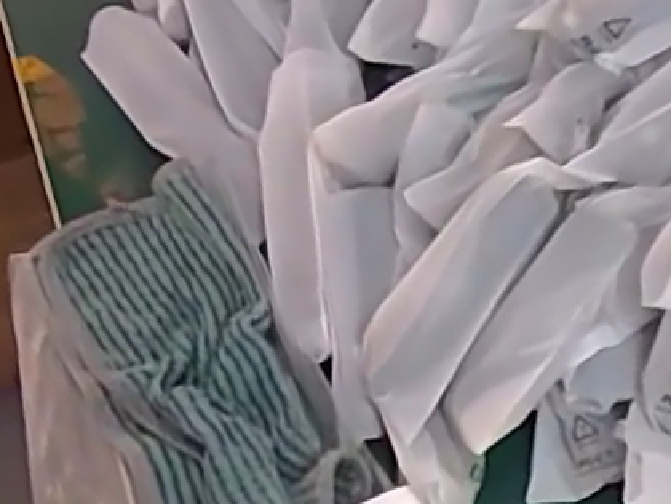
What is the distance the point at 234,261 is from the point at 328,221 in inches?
2.16

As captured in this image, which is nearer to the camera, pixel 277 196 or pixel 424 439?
pixel 424 439

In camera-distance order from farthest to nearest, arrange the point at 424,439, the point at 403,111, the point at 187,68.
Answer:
1. the point at 187,68
2. the point at 403,111
3. the point at 424,439

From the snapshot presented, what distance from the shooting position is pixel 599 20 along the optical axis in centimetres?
42.8

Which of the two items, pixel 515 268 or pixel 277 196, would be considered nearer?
pixel 515 268

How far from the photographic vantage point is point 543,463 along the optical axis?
0.427 meters

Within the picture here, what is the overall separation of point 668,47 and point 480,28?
0.284 feet

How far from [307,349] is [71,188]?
0.183 meters

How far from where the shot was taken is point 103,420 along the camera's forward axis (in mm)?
455

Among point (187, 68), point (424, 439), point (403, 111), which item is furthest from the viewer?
point (187, 68)

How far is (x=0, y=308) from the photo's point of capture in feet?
3.901

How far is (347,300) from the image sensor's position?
453 mm

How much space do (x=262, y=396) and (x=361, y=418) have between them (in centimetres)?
5.0

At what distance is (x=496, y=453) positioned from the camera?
428 millimetres

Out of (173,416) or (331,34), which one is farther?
(331,34)

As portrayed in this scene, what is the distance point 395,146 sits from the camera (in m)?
0.464

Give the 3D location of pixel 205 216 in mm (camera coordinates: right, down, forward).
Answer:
(-62, -17, 495)

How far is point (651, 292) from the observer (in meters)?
0.378

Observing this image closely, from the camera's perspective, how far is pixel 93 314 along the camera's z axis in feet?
1.602

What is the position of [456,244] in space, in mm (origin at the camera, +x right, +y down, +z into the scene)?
(49, -3, 416)

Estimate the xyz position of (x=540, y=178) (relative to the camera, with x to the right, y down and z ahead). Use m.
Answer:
(0.085, -0.030, 0.417)

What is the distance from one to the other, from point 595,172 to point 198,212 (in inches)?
7.57

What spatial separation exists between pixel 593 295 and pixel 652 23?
121 mm
